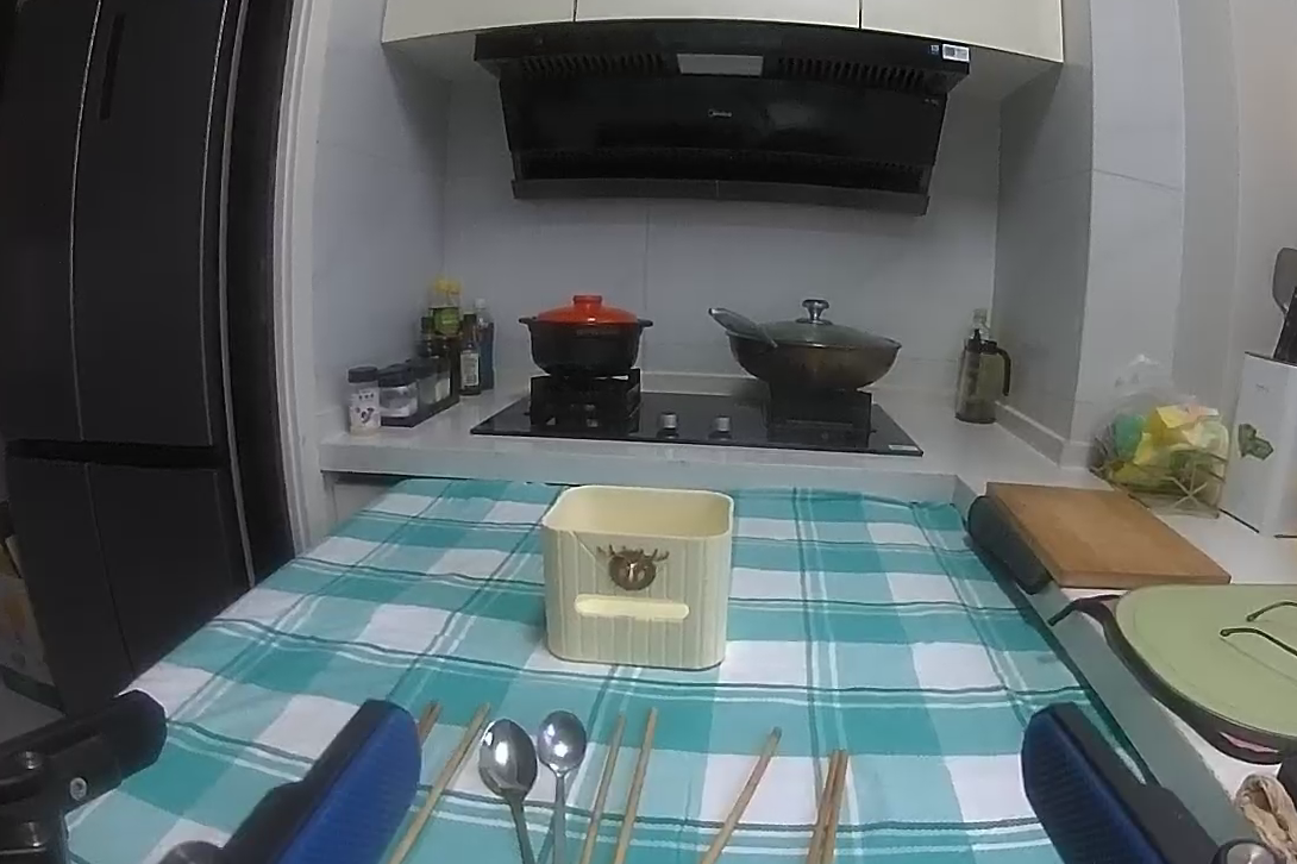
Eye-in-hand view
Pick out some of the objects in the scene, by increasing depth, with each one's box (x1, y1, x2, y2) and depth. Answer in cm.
1. cream utensil box: [541, 486, 734, 669]; 60.3 cm
2. wooden cutting board: [988, 483, 1229, 589]; 75.2 cm
3. black pot with red lid: [521, 294, 652, 378]; 127.8 cm
4. black range hood: [475, 20, 970, 214]; 129.6 cm

